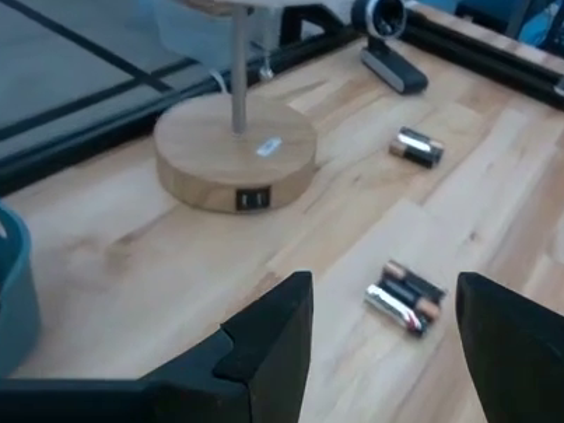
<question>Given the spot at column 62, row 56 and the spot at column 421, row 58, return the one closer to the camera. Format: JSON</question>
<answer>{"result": "spot at column 421, row 58"}</answer>
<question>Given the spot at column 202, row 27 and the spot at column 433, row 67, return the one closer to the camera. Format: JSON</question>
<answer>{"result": "spot at column 433, row 67"}</answer>
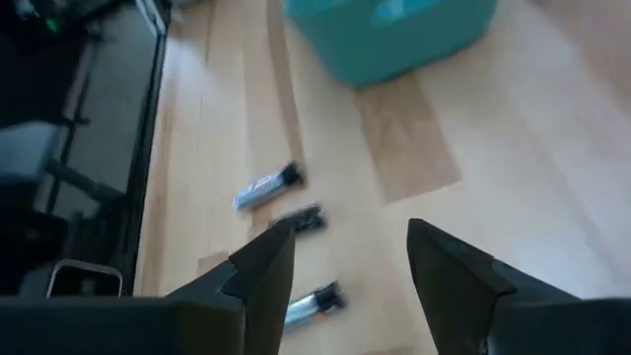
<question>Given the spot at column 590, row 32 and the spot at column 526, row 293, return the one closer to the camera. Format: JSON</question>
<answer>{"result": "spot at column 526, row 293"}</answer>
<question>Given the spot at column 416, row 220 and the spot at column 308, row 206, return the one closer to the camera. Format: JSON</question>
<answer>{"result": "spot at column 416, row 220"}</answer>
